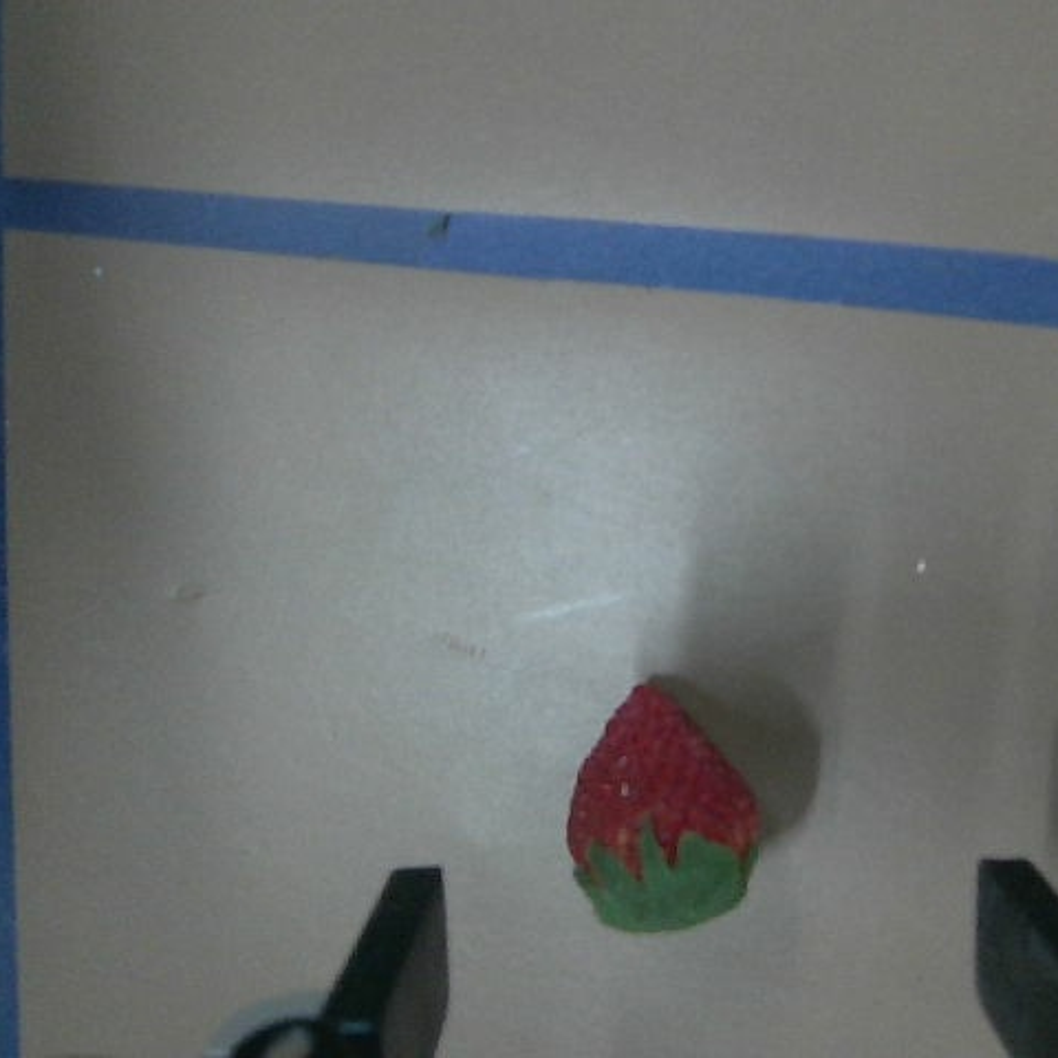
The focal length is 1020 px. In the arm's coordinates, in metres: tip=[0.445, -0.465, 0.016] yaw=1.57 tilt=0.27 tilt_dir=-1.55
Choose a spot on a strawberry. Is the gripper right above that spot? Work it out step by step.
Strawberry: pixel (662, 821)
Spot straight below the gripper: (706, 900)
Error right in the picture ≈ -0.005 m
Error up in the picture ≈ 0.015 m
Picture right, in the arm's axes = (cos(yaw), sin(yaw)) = (cos(1.57), sin(1.57)) = (0.001, 1.000)
Picture up, in the arm's axes = (-sin(yaw), cos(yaw)) = (-1.000, 0.001)
Move = error right × picture right + error up × picture up = -0.005 × (0.001, 1.000) + 0.015 × (-1.000, 0.001) = (-0.015, -0.005) m
Goal = tip + move = (0.445, -0.465) + (-0.015, -0.005) = (0.430, -0.470) m
Length of the move = √((-0.015)² + (-0.005)²) = 0.016 m
Lined up (within 0.02 m)? 0.016 < 0.02, so yes
